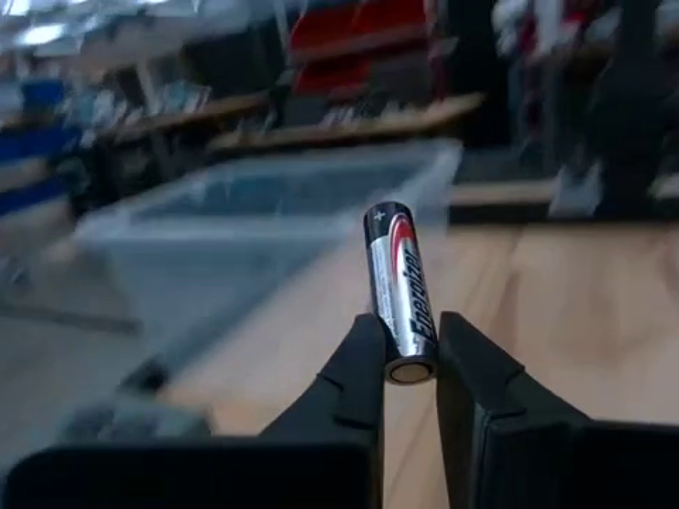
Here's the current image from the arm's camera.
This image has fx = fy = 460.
pixel (x=546, y=41) distance from viewpoint - 206.9 cm.
nearest pick (pixel (x=623, y=36), pixel (x=14, y=84)) - Pixel (x=623, y=36).
pixel (x=589, y=410) distance to camera - 27.7 cm.
pixel (x=648, y=209) distance to camera - 49.3 cm.
pixel (x=101, y=337) depth - 237.8 cm.
lens-to-pixel (x=348, y=226) distance - 22.6 cm.
